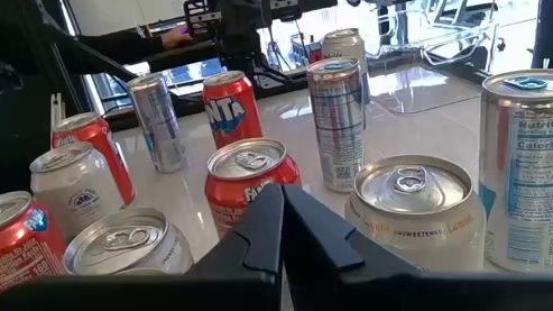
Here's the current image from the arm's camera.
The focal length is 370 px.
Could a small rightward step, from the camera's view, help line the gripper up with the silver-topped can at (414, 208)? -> Yes
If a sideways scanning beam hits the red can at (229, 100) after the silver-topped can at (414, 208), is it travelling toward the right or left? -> Left
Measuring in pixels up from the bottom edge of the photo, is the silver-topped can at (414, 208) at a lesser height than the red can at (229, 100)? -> Yes
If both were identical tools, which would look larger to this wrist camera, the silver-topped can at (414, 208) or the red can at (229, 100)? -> The silver-topped can
